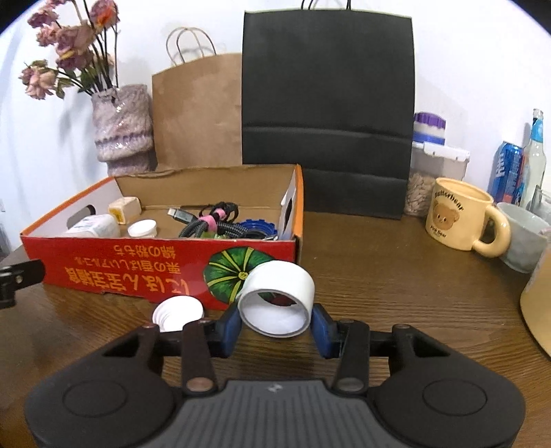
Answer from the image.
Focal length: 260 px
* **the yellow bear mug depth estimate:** 270 mm
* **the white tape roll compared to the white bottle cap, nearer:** the white tape roll
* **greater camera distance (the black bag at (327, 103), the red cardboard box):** the black bag
